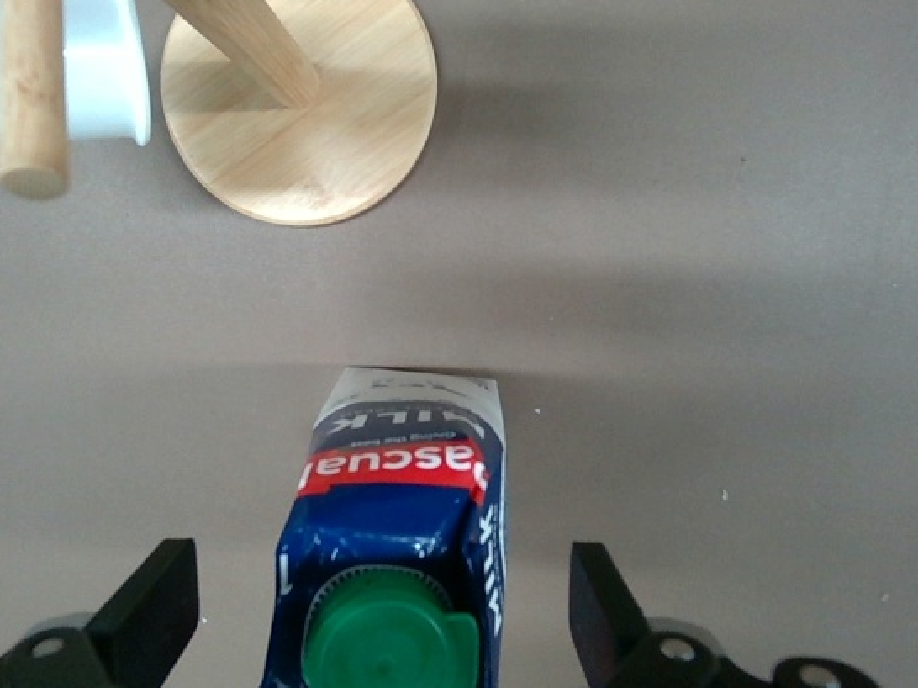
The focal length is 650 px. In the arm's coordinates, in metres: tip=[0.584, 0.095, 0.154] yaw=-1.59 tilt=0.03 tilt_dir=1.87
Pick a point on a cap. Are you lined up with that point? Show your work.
Cap: pixel (385, 661)
Where the gripper would land: (383, 581)
Gap right in the image ≈ 0.004 m
Gap up in the image ≈ 0.002 m
Image right, in the arm's axes = (cos(yaw), sin(yaw)) = (cos(-1.59), sin(-1.59)) = (-0.019, -1.000)
Image up, in the arm's axes = (-sin(yaw), cos(yaw)) = (1.000, -0.019)
Move = gap right * image right + gap up * image up = 0.004 * (-0.019, -1.000) + 0.002 * (1.000, -0.019) = (0.002, -0.004) m
Target = tip + move = (0.584, 0.095) + (0.002, -0.004) = (0.586, 0.091) m
Length of the move = sqrt(0.002^2 + (-0.004)^2) = 0.004 m
Lined up (within 0.02 m)? 0.004 < 0.02, so yes
